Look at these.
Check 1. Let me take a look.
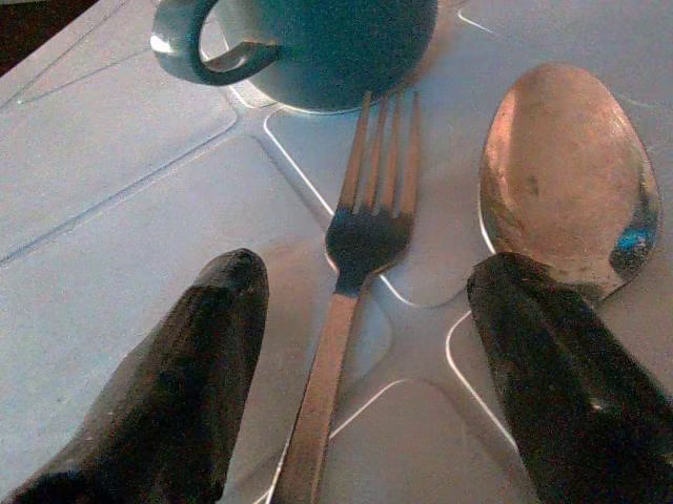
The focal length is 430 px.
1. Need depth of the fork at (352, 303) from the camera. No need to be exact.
I'd say 10 cm.
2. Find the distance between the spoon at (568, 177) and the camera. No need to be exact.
It's roughly 10 cm from the lens.
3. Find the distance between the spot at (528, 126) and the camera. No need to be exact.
Maybe 11 cm.
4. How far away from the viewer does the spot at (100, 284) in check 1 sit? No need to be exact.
The camera is 11 cm from the spot at (100, 284) in check 1.
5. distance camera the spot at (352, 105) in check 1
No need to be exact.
Maybe 14 cm.
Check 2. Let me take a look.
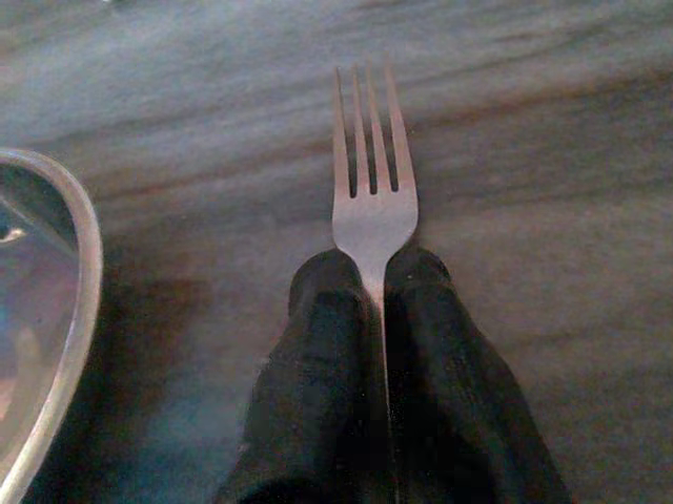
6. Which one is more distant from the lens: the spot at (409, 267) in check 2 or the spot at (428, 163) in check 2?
The spot at (428, 163) in check 2 is further.
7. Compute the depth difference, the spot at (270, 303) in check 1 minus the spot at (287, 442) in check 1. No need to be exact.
It's 2 cm deeper.
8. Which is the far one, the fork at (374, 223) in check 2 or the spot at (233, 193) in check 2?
The spot at (233, 193) in check 2.
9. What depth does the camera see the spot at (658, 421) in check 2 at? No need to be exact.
The depth is 8 cm.
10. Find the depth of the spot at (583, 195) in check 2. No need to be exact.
Maybe 10 cm.
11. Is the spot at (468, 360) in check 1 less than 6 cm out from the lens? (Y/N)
N.
